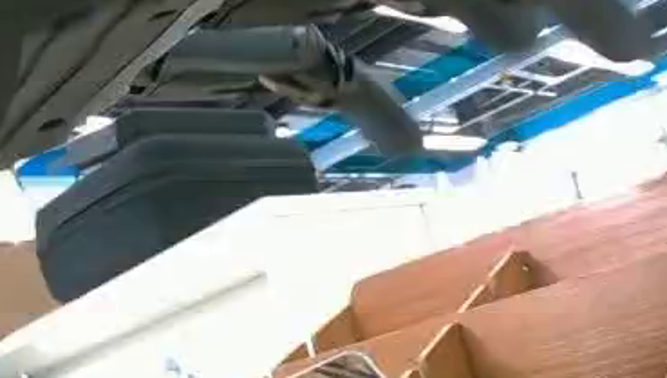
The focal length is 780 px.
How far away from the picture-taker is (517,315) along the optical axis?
0.24 m

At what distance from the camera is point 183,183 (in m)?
0.78

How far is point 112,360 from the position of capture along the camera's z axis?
107.4cm

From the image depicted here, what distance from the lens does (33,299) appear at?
102.5 centimetres

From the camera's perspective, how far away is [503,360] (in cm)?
24.6

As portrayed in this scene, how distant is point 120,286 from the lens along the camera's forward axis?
0.80 metres

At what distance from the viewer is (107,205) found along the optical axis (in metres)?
0.81

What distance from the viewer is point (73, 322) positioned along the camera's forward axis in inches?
36.48

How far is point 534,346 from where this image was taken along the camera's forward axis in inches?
9.37
